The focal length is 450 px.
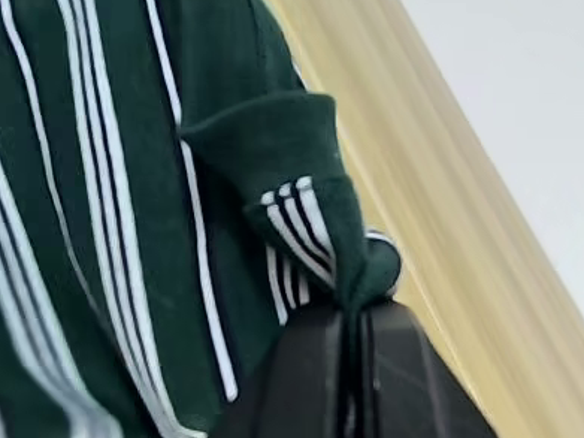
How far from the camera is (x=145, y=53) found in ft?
0.49

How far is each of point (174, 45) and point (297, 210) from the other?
8.3 centimetres

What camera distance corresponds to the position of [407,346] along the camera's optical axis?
6.8cm

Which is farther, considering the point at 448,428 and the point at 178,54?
the point at 178,54

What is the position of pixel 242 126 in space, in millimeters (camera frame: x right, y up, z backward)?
(-11, 20, -104)

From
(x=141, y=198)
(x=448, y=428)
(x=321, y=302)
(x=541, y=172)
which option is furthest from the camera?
(x=541, y=172)

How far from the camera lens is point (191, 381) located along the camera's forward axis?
108 mm

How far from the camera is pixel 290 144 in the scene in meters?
0.10

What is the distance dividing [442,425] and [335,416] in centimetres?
1.4

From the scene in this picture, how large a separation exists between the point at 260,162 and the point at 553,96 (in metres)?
0.60

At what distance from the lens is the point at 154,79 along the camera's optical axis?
0.14 m

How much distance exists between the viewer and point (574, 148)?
0.57 m

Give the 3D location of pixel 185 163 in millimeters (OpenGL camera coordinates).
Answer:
(-29, 15, -128)

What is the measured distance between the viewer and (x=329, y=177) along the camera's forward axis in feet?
0.32

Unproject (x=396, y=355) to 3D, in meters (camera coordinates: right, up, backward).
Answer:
(0.016, -0.021, -0.066)

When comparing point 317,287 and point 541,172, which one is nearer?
point 317,287

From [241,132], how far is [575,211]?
1.981ft

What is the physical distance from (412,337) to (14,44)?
0.497ft

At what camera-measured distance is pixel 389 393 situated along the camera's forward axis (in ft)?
0.20

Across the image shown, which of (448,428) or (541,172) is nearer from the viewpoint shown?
(448,428)

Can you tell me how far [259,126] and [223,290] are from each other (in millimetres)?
40

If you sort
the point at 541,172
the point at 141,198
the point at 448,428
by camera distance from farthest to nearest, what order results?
the point at 541,172 → the point at 141,198 → the point at 448,428

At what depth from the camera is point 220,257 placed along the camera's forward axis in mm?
115
